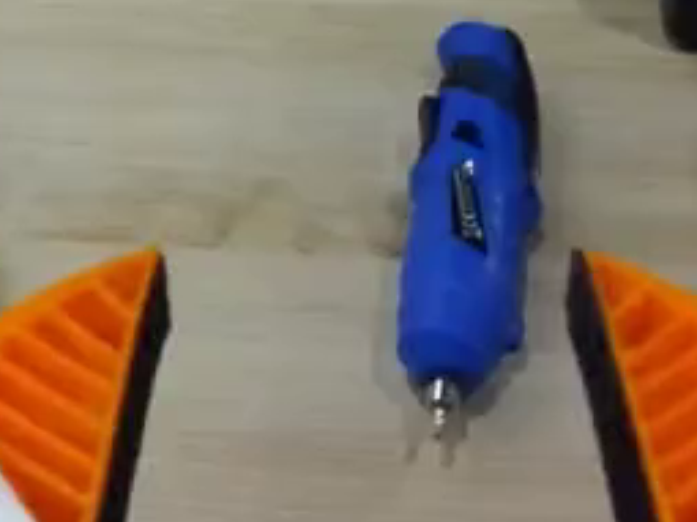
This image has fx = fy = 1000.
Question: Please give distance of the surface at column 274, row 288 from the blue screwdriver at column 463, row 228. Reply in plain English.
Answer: Straight-line distance, the surface at column 274, row 288 to the blue screwdriver at column 463, row 228: 3.5 inches.

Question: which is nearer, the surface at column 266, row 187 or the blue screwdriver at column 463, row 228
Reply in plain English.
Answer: Measured from the camera, the closer of the surface at column 266, row 187 and the blue screwdriver at column 463, row 228 is the blue screwdriver at column 463, row 228.

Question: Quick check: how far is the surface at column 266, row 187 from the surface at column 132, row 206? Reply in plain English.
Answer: The distance from the surface at column 266, row 187 to the surface at column 132, row 206 is 2.4 inches.

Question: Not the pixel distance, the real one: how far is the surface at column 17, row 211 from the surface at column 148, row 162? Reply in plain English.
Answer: In the real scene, the surface at column 17, row 211 and the surface at column 148, row 162 are separated by 2.5 inches, point to point.

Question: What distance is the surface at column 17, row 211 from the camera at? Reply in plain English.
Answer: Seen from the camera, the surface at column 17, row 211 lies at a depth of 18.0 inches.

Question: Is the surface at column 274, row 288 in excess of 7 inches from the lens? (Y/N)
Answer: Y

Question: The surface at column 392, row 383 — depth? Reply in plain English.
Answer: By my estimate, the surface at column 392, row 383 is 15.7 inches from the camera.

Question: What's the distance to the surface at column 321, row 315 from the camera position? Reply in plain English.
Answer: Looking through the camera, the surface at column 321, row 315 is about 16.5 inches away.

